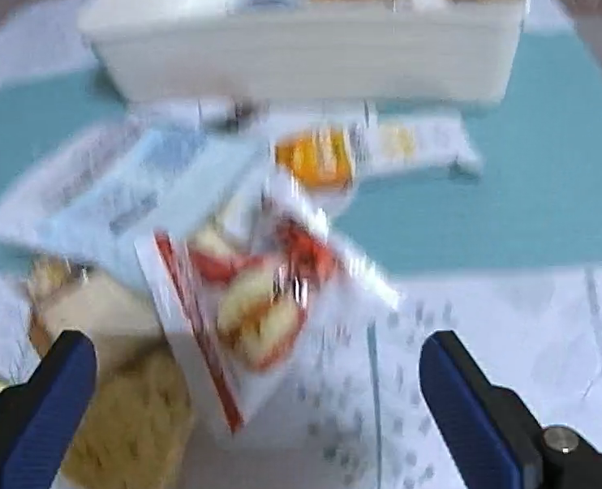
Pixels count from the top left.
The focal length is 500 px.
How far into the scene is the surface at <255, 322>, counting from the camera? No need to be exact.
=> Approximately 0.20 meters.
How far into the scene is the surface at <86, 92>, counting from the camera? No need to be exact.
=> Approximately 0.40 meters.
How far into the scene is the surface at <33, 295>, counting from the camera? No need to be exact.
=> Approximately 0.25 meters.
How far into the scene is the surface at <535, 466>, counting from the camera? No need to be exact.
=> Approximately 0.07 meters.
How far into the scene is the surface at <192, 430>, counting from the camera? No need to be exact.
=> Approximately 0.23 meters.
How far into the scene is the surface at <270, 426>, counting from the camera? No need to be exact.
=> Approximately 0.23 meters.
